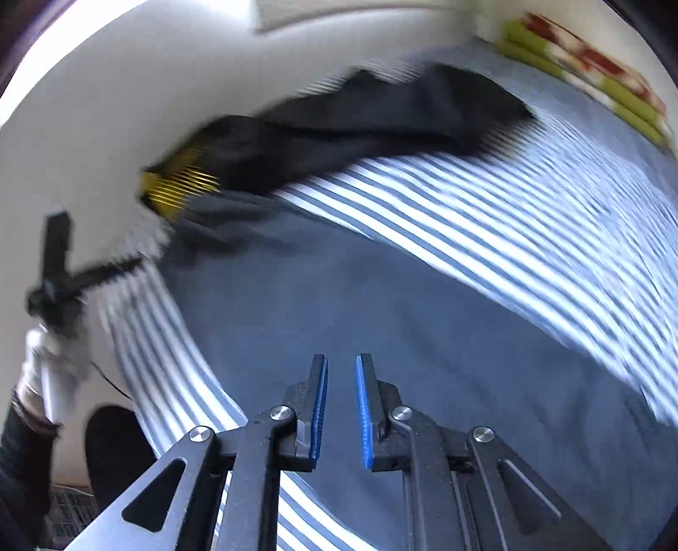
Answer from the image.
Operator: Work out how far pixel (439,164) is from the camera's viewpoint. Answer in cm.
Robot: 33.8 cm
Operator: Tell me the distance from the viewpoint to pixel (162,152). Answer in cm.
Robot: 42.4 cm
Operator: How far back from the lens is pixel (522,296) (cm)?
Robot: 22.9 cm
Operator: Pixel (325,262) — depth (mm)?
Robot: 289 mm
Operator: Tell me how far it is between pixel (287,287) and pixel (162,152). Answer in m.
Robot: 0.447 m
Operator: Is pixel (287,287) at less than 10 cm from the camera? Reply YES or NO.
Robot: NO
